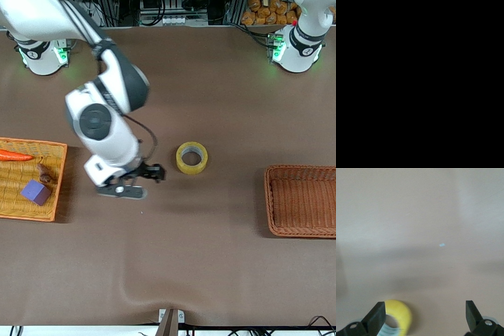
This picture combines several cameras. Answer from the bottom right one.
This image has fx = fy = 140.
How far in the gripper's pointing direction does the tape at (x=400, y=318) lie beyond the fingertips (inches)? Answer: 7.0
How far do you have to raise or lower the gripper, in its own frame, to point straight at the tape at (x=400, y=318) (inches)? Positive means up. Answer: -5.2
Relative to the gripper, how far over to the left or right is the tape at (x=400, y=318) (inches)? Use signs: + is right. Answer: -3.1
